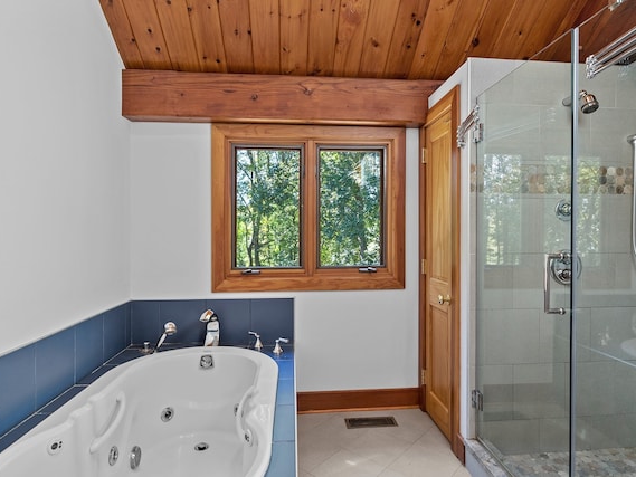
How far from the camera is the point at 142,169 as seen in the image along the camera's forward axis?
8.79 ft

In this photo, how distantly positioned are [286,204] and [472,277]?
1328mm

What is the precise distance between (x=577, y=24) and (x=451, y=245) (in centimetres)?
153

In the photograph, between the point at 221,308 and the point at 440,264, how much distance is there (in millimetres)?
1428

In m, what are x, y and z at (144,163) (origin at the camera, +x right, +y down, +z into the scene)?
(-1.12, -0.49, 2.68)

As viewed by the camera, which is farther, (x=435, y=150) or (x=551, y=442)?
(x=435, y=150)

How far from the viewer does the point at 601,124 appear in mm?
1754

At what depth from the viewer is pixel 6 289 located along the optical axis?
1.52m

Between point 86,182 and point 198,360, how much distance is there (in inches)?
43.9

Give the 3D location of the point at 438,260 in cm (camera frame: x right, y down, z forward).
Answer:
(74, 14, 252)

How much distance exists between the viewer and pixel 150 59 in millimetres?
2539

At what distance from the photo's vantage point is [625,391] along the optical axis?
5.90 ft

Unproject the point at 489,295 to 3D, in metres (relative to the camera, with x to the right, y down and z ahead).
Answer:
(0.86, 0.29, 2.06)

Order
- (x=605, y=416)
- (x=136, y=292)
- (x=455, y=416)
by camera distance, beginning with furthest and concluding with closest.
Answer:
(x=136, y=292) → (x=455, y=416) → (x=605, y=416)

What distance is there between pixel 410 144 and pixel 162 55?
169 cm

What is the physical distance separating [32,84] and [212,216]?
4.07 ft

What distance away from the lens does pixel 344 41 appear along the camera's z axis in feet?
8.12

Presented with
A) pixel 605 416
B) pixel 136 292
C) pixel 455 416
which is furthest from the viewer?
pixel 136 292

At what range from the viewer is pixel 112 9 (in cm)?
227

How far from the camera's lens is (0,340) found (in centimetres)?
150

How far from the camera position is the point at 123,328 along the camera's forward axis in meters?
2.55

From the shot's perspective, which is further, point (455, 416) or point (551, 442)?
point (455, 416)

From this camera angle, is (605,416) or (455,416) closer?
(605,416)
